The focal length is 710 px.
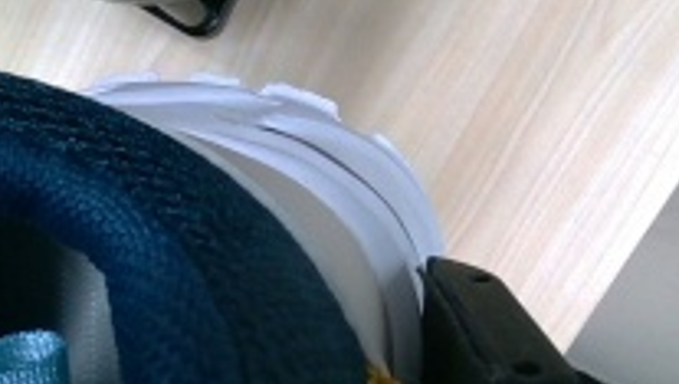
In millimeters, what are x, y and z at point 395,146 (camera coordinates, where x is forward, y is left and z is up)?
(371, -27, 22)

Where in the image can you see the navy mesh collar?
(208,287)

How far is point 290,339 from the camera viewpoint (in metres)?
0.07

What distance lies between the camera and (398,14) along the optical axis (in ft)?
1.20

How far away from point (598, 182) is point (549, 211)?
0.091 feet

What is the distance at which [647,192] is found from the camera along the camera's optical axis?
0.38m

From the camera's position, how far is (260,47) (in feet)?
1.20

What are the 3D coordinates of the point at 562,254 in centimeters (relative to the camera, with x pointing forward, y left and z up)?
(37.7, -11.4, -3.3)

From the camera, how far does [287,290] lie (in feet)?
0.25

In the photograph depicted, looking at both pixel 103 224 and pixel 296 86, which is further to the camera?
pixel 296 86

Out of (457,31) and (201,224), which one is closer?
(201,224)

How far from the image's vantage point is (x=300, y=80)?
0.37 metres

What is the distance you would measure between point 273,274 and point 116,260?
0.66 inches

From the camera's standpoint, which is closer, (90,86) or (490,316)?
(490,316)

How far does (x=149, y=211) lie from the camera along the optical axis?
73 mm

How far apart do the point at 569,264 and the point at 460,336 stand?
304mm

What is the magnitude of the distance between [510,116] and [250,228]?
30.9 cm

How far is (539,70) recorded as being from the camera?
0.37 meters
